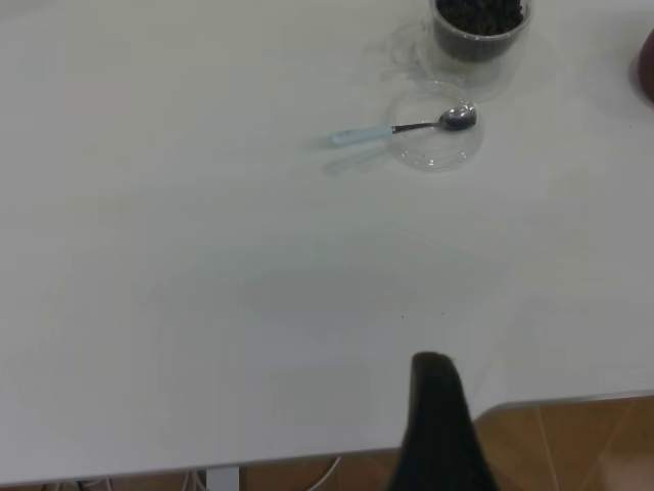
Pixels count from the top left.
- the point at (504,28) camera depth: 0.52 m
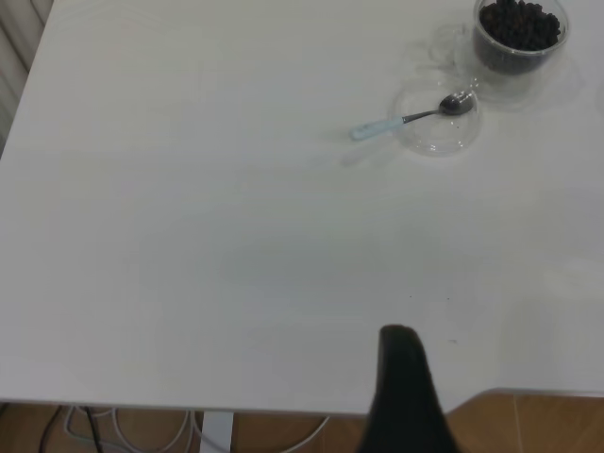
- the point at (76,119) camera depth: 0.56 m
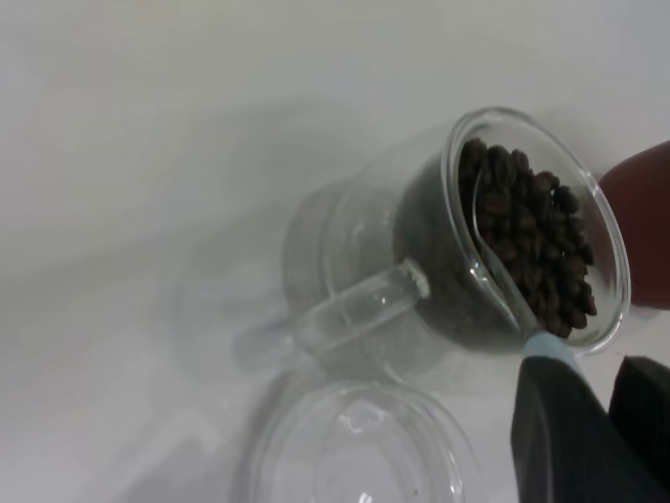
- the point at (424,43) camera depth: 0.34 m
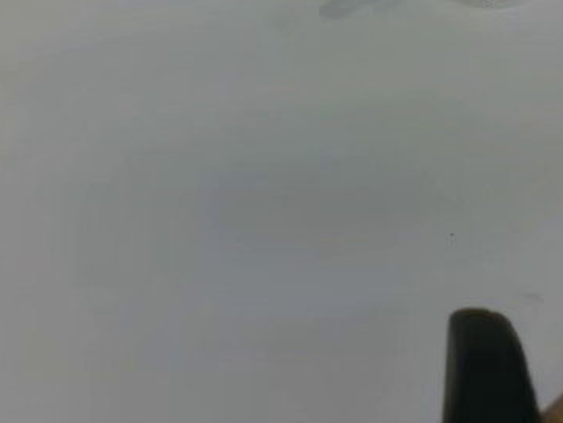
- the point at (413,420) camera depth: 0.45 m
